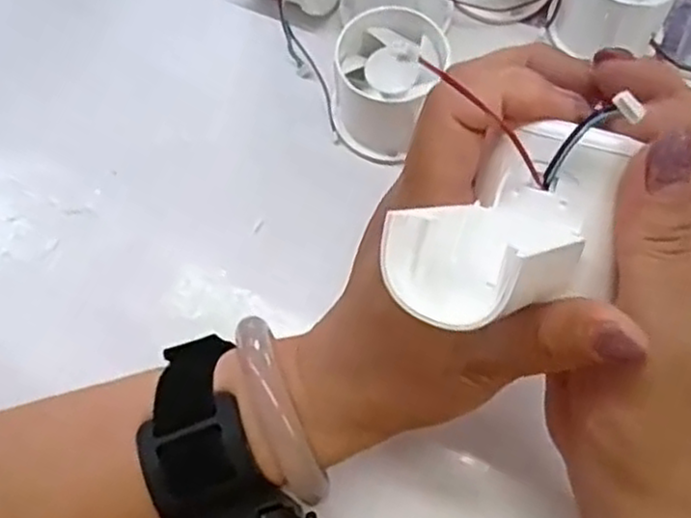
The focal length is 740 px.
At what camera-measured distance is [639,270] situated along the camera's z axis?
0.195 meters

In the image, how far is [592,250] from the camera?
20.4cm

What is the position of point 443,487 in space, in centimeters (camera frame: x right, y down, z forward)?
(4.2, 9.4, 31.2)

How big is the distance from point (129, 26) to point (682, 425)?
11.76 inches

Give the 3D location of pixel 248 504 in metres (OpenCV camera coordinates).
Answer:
(-0.032, 0.083, 0.261)

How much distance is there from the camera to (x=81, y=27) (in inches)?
14.13

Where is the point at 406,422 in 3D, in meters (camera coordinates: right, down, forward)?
(0.020, 0.052, 0.241)

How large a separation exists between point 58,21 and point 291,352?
0.704 ft

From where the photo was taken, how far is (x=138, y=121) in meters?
0.364

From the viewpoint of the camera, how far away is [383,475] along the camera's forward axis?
0.309 meters

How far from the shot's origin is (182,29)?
0.360 meters

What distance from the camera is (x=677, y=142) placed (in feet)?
0.605

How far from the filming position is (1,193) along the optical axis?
36.6cm

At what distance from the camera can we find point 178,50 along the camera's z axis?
1.187 feet
